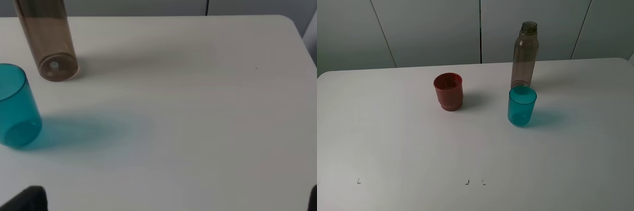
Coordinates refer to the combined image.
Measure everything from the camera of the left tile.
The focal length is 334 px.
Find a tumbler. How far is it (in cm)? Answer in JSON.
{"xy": [11, 106], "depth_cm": 38.8}
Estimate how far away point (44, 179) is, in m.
0.41
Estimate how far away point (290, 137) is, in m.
0.47
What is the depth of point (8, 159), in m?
0.43
